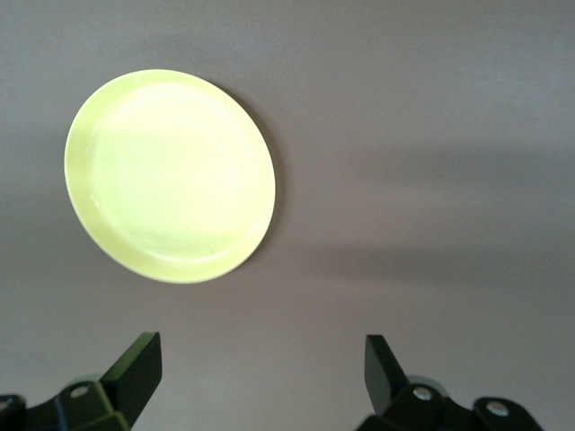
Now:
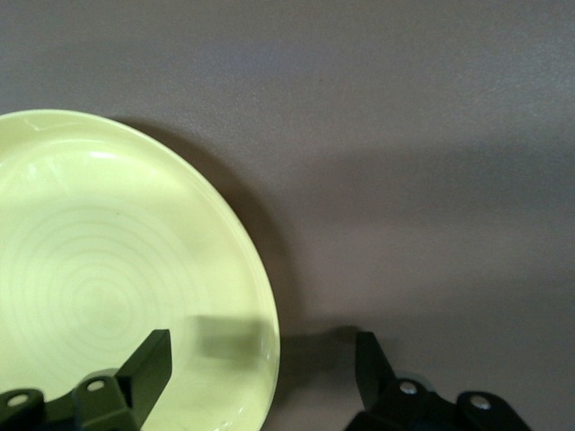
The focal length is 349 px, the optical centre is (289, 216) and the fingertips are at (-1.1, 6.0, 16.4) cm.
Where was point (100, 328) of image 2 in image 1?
[173, 192]
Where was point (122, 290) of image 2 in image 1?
[189, 171]
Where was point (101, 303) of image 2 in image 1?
[176, 179]
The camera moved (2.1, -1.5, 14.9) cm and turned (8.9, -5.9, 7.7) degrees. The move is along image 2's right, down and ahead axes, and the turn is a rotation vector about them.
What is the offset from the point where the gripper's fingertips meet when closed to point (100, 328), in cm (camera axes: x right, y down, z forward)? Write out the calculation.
In image 1: (173, 192)
Lens distortion: small
With the camera's turn undone = (173, 192) rotated by (-8.9, 5.9, -7.7) degrees = (213, 259)
Disparity in x = 213 - 100 = 113 px
Pixels from centre = 213 - 289 = -76 px
Depth = (focal length * move right - pixels from centre * move ahead) / disparity = (349 * 2.1 - (-76) * 14.9) / 113 = (732.9 - (-1132.4)) / 113 = 1865.3 / 113 = 16.5 cm
Right of the camera: about -9.1 cm
Down from the camera: about 5.3 cm
From the fingertips = (right, down, depth) - fingertips = (-9.1, 5.3, 16.5) - (-1.1, 6.0, 16.4) = (-8.0, -0.7, 0.1) cm
If I closed now, would that point be between the fingertips? no
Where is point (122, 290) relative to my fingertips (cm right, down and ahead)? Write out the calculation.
In image 1: (189, 171)
Lens distortion: small
With the camera's turn undone = (189, 171) rotated by (-8.9, 5.9, -7.7) degrees = (226, 237)
Disparity in x = 226 - 122 = 104 px
Pixels from centre = 226 - 289 = -63 px
Depth = (focal length * move right - pixels from centre * move ahead) / disparity = (349 * 2.1 - (-63) * 14.9) / 104 = (732.9 - (-938.7)) / 104 = 1671.6 / 104 = 16.1 cm
Right of the camera = (x - centre x) * depth / focal length = (122 - 289) * 16.1 / 349 = -7.7 cm
Down from the camera = (y - centre y) * depth / focal length = (290 - 216) * 16.1 / 349 = 3.4 cm
From the fingertips = (right, down, depth) - fingertips = (-7.7, 3.4, 16.1) - (-1.1, 6.0, 16.4) = (-6.6, -2.6, -0.3) cm
If I closed now, would that point be between the fingertips? no
